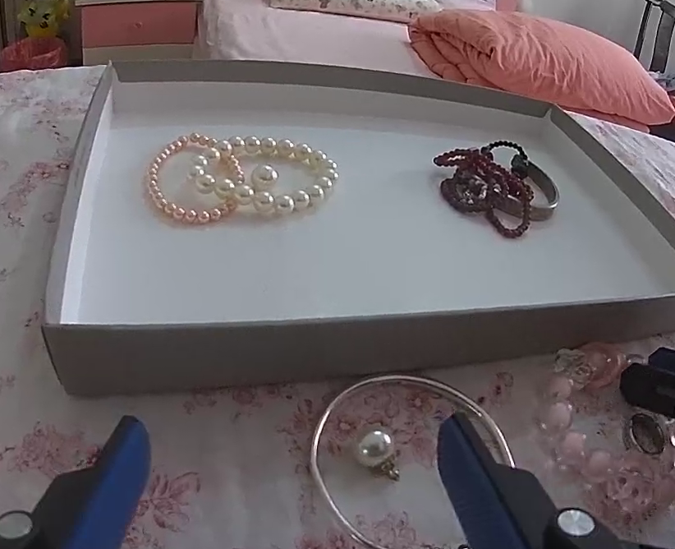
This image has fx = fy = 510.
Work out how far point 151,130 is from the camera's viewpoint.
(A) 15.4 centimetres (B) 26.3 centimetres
B
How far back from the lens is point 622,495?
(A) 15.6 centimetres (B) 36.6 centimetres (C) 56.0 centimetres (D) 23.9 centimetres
A
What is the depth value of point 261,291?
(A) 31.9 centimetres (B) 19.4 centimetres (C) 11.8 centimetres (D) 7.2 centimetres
B
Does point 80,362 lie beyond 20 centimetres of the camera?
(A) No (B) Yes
A
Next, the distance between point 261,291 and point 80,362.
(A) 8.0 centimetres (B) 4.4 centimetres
A
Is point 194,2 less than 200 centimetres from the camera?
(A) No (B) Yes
B
